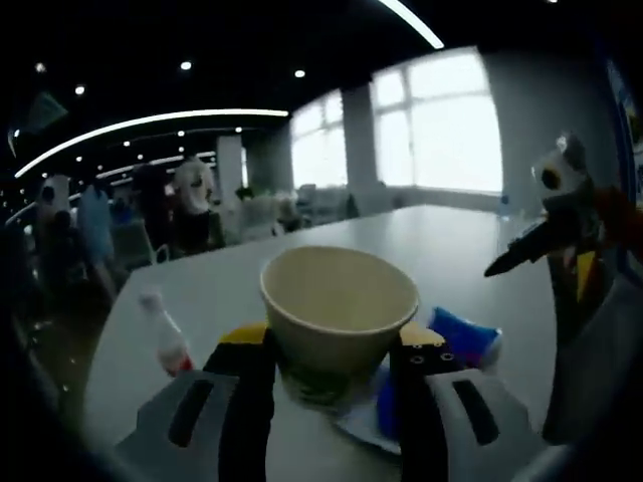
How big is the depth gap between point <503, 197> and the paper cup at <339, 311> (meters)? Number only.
1.15
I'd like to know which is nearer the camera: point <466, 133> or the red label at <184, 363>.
red label at <184, 363>
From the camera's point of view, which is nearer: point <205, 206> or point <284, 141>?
point <205, 206>
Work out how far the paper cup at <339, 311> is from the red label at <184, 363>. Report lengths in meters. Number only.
0.21
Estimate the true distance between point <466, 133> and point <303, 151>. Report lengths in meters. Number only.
3.09
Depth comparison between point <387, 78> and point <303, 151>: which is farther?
point <303, 151>
